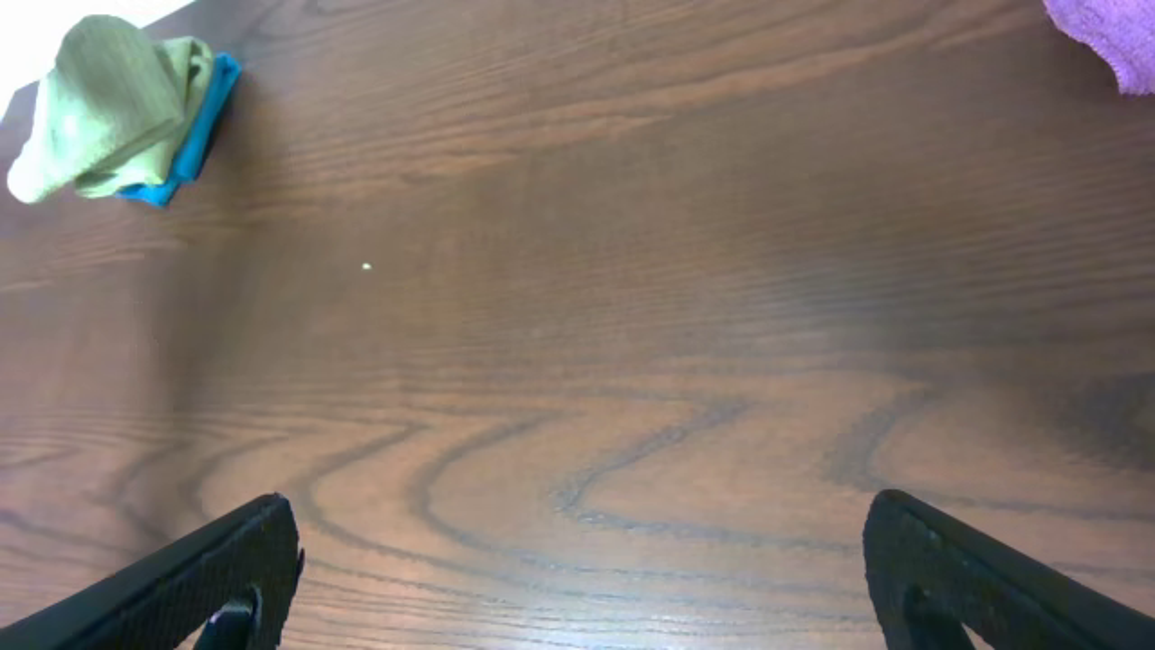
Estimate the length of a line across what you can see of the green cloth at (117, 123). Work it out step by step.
Physical span ≈ 14.4 cm
Edge pixels: (38, 95), (179, 145)
Apparent span = √((179 − 38)² + (145 − 95)²) = 150 px
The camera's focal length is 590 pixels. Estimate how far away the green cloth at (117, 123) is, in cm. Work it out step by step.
Depth = focal length × physical span / apparent span = 590 × 14.4 / 150 = 56.6 cm
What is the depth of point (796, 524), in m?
0.265
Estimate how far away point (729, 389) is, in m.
0.296
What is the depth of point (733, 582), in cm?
26.8
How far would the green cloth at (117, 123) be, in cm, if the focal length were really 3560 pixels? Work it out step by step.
Depth = focal length × physical span / apparent span = 3560 × 14.4 / 150 = 341.8 cm
